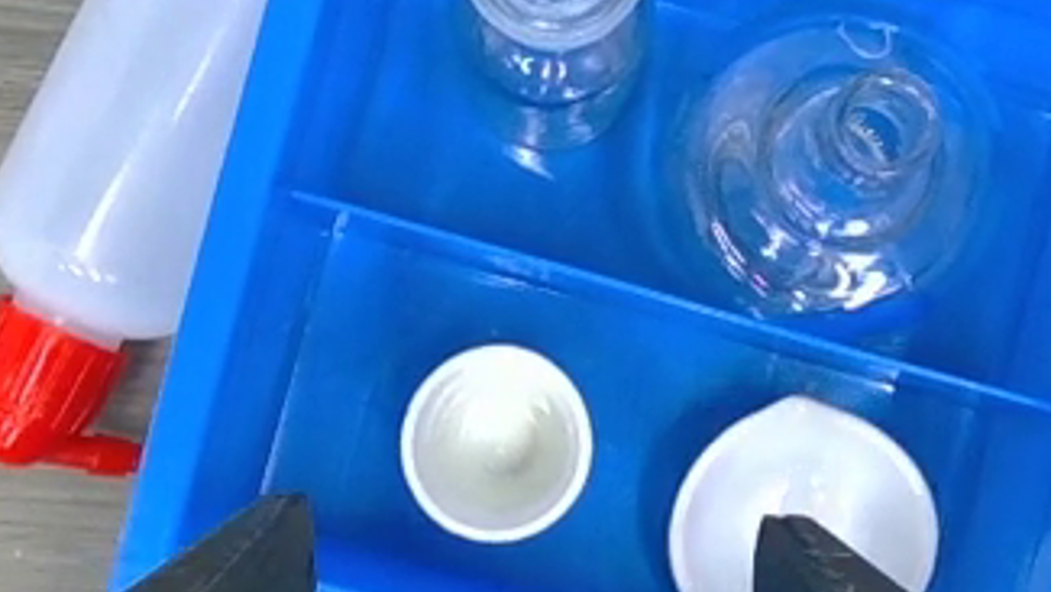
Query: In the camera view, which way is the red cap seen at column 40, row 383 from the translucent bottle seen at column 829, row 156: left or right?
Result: Left
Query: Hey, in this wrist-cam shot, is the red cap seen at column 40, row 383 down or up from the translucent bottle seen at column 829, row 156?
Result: Down
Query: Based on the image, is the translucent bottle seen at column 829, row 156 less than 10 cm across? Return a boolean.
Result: True
